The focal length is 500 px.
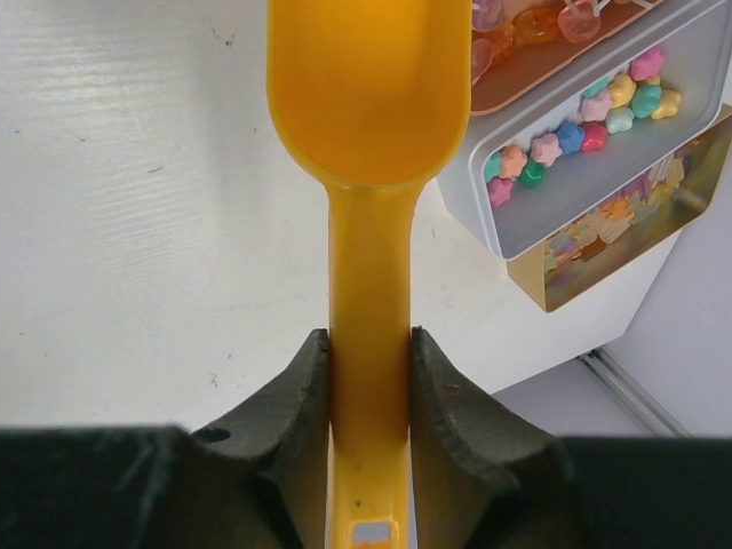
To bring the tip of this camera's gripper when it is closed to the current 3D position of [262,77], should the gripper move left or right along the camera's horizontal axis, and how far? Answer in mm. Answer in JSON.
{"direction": "left", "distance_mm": 54}

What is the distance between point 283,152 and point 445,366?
0.658 feet

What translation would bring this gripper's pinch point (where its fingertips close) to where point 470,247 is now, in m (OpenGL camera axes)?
(0.084, 0.041, -0.256)

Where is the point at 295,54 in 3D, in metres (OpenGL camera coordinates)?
(-0.017, 0.053, -0.118)

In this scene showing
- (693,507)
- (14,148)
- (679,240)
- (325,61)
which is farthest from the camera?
(679,240)

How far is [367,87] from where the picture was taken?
0.120 meters

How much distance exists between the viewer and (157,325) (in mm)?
312

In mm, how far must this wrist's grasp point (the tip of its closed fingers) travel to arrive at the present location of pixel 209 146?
160

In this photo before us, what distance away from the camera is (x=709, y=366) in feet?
1.855

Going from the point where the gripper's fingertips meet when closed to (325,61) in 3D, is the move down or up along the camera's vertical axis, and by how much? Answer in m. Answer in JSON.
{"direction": "up", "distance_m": 0.071}

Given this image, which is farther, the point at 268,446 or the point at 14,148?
the point at 14,148

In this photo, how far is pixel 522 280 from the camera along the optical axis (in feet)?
1.418

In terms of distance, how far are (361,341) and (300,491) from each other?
5.0cm

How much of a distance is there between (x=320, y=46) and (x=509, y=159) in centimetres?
24.5

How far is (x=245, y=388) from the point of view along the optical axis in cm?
38.8

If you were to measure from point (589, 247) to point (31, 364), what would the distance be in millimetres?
438

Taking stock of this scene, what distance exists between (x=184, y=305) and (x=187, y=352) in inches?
1.68

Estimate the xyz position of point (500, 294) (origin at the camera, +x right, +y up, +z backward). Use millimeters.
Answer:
(128, -19, -468)

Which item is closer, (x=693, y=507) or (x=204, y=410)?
(x=693, y=507)

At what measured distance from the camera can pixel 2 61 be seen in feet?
0.651

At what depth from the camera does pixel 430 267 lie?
398mm

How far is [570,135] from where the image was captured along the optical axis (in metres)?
0.349

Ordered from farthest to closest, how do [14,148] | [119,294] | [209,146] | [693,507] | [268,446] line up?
[119,294]
[209,146]
[14,148]
[268,446]
[693,507]

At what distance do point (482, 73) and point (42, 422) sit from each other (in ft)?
1.138

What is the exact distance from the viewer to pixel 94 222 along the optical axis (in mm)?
255

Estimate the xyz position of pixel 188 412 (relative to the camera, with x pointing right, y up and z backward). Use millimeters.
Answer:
(-135, -104, -375)

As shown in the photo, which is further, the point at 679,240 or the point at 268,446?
the point at 679,240
